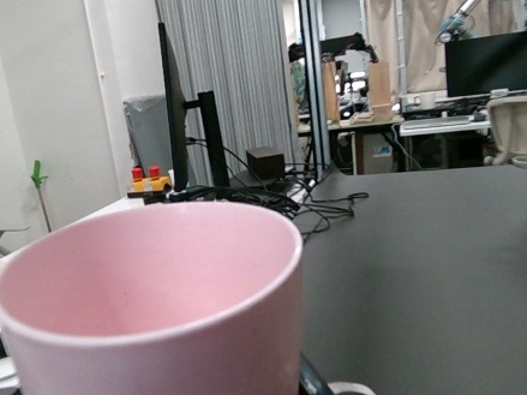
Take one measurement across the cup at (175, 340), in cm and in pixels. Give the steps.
True span ≈ 5.9 cm
Opposite edges: (5, 340), (299, 340)
Span in the image = 299 − 5 = 294 px
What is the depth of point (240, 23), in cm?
258.5
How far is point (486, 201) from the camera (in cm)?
103.2
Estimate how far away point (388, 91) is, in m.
2.815
